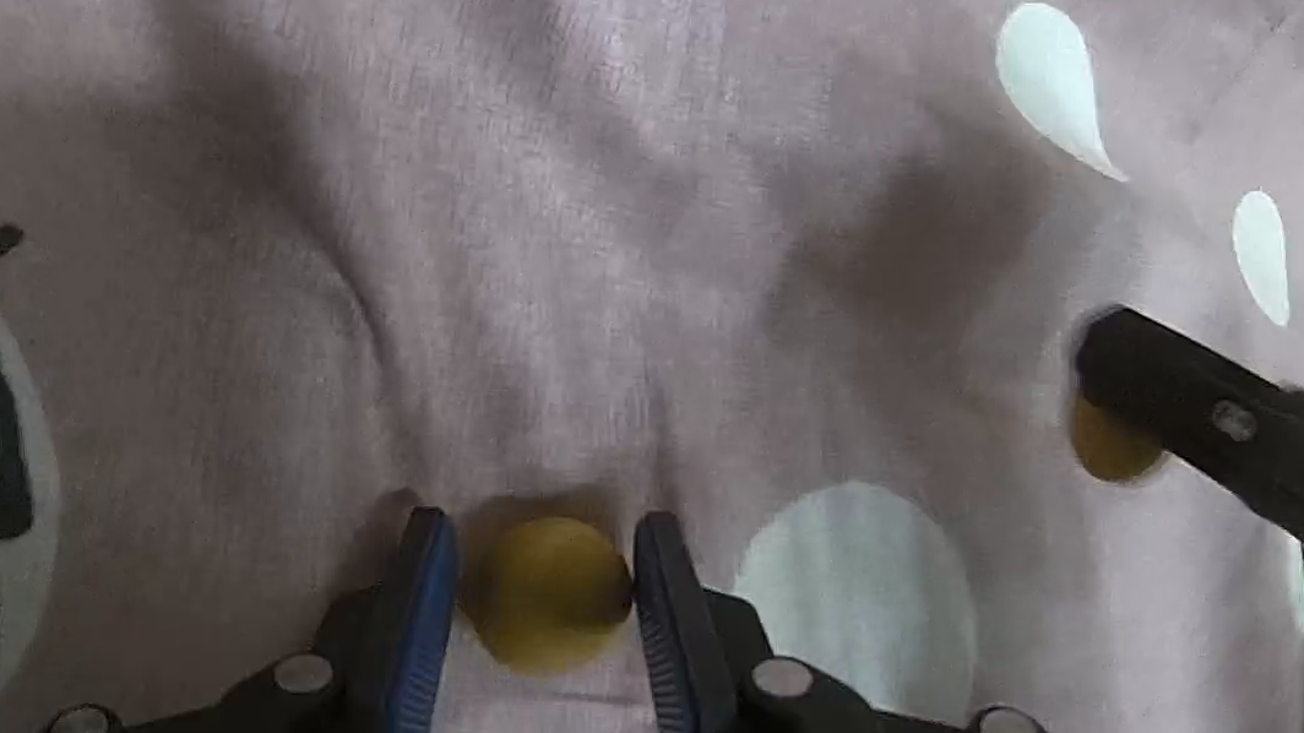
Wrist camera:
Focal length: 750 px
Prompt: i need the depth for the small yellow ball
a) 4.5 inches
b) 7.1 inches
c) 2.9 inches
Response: a) 4.5 inches

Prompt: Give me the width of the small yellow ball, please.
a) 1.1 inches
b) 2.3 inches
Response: a) 1.1 inches

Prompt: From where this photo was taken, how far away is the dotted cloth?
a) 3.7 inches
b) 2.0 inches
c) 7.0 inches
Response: a) 3.7 inches

